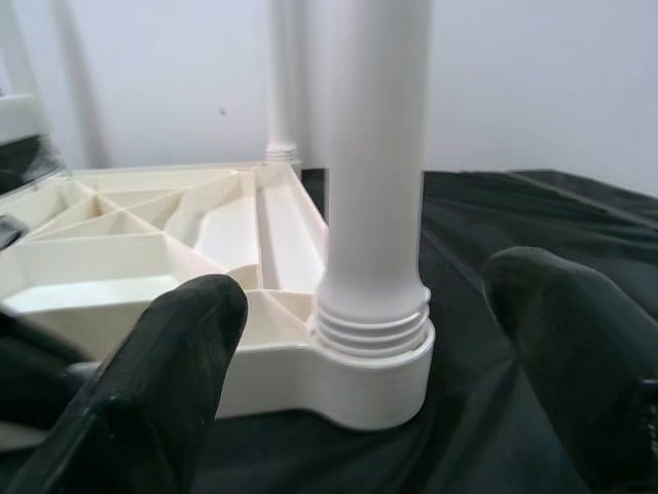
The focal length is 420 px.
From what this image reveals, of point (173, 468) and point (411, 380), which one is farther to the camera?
point (411, 380)

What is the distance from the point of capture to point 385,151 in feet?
0.501

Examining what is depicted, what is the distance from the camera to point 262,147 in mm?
700

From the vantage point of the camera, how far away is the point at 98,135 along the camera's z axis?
0.688 m

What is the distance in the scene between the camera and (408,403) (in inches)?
7.32

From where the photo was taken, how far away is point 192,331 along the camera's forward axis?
0.072m

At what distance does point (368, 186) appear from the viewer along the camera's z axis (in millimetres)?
157

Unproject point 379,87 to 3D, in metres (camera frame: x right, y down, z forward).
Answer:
(0.018, -0.055, 0.146)

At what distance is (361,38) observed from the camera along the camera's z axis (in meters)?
0.143

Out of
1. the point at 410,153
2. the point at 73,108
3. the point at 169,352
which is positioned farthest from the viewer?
the point at 73,108

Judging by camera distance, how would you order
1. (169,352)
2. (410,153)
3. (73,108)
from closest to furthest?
(169,352)
(410,153)
(73,108)

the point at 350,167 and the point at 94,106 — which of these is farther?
the point at 94,106

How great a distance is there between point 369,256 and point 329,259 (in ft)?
0.069

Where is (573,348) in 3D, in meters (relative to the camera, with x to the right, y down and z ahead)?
(0.043, 0.018, 0.072)

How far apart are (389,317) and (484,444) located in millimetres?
74

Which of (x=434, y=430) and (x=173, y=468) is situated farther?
(x=434, y=430)

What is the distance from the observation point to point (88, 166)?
699 mm

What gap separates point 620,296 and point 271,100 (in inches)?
25.54

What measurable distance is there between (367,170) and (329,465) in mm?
121

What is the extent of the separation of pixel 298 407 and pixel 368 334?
0.057m

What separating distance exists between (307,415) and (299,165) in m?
0.539

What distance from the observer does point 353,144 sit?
154mm

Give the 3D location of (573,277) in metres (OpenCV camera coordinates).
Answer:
(0.045, 0.006, 0.076)
